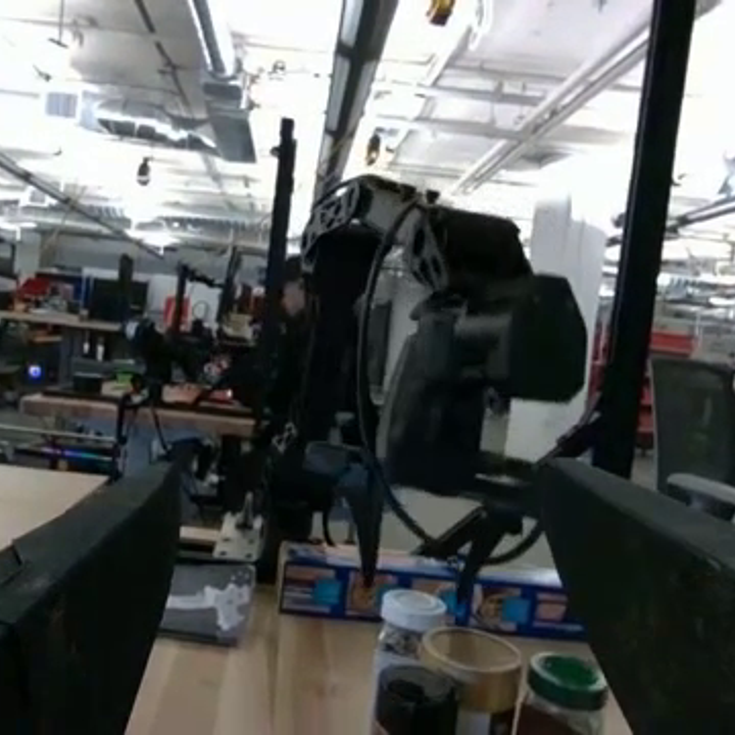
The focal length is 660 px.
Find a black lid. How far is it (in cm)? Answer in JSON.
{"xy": [413, 691], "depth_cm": 35.0}
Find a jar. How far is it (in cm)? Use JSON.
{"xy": [564, 703], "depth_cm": 37.0}
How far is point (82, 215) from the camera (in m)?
5.01
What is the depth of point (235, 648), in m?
0.59
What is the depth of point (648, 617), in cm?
7.8
